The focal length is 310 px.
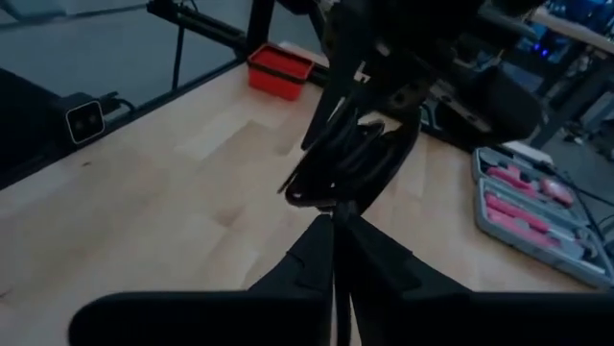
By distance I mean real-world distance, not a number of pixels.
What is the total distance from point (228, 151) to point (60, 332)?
26.3 centimetres

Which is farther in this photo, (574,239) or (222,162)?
(574,239)

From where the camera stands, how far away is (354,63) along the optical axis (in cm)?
17.3

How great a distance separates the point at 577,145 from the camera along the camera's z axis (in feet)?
10.761

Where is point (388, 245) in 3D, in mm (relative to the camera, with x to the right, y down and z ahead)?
(20, 18, 79)

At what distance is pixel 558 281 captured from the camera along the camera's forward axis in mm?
434

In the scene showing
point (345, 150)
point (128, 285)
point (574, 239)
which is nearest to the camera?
point (345, 150)

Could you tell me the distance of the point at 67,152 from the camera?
34.6cm

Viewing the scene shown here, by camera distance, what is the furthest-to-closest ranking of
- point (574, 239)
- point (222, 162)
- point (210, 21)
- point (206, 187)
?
point (210, 21), point (574, 239), point (222, 162), point (206, 187)

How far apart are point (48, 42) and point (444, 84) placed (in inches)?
95.24

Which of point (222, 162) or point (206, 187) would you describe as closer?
point (206, 187)

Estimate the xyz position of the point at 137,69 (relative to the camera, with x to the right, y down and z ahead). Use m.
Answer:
(-1.051, -0.641, 1.901)

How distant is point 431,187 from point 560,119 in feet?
8.600

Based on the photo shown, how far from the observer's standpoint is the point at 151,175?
361 millimetres

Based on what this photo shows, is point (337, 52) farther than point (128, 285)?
No

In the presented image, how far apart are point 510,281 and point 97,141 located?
55.1 cm

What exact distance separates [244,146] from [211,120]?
0.241 ft

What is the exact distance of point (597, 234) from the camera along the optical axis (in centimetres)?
51.3

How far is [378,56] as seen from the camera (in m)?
0.174

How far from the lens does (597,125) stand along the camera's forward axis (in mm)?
3274

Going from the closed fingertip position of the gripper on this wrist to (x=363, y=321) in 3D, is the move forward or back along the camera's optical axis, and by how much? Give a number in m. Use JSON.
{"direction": "back", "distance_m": 0.027}

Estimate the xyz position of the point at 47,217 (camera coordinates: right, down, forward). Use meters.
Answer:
(-0.242, 0.040, 0.286)

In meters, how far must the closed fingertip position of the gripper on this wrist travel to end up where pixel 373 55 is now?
0.110

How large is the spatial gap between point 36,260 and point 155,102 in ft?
0.909

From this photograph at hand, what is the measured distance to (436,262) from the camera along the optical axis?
15.41 inches

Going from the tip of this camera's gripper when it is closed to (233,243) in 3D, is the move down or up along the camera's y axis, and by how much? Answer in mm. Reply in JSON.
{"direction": "down", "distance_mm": 53}

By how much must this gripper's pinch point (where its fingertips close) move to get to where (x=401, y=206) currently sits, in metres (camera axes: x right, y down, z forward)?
(0.124, 0.027, 0.346)
